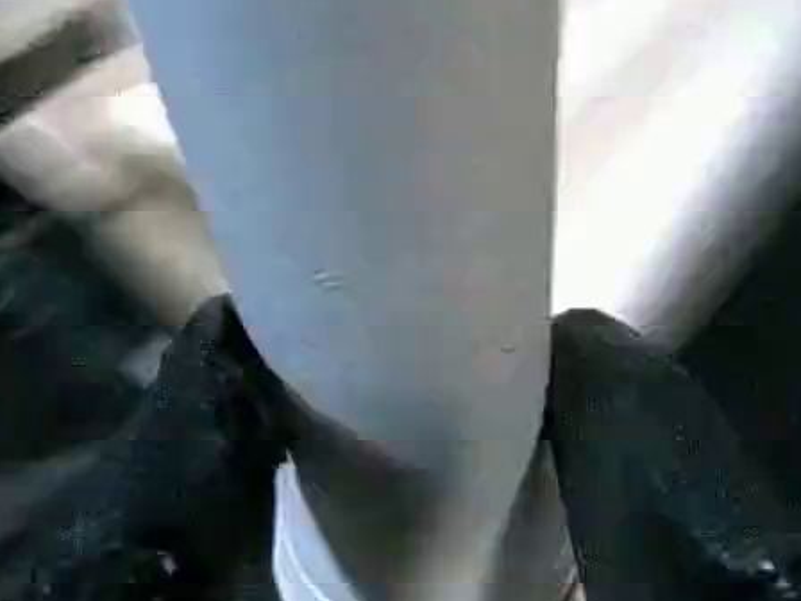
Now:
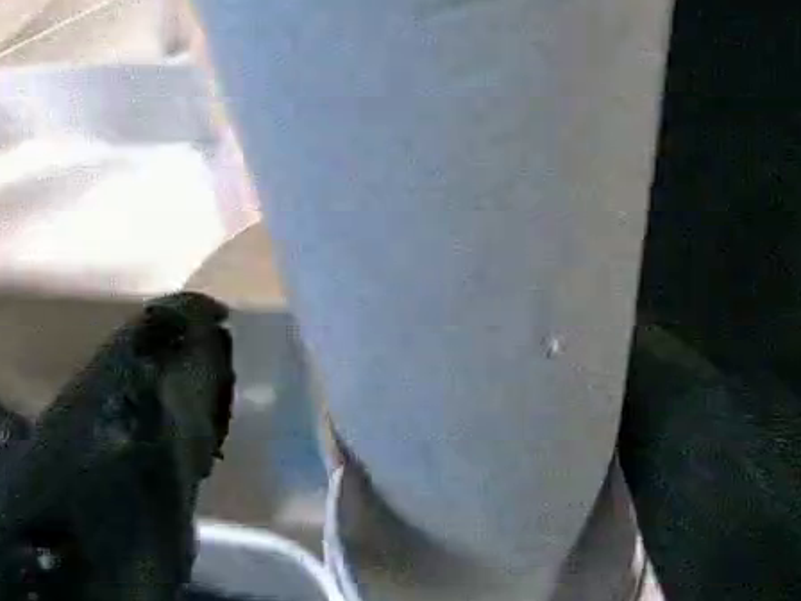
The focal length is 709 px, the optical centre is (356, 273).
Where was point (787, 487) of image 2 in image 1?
on the gripper
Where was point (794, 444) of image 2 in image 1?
on the gripper
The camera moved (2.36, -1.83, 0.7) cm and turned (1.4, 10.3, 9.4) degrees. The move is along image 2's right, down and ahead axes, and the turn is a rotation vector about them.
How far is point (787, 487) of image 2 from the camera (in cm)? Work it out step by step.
Match in image 1: it moves with the camera, so can't triangulate
Depth by eye ~ 6.3 cm
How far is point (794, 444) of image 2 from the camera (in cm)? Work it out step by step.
Match in image 1: it moves with the camera, so can't triangulate
Depth by eye ~ 6.7 cm
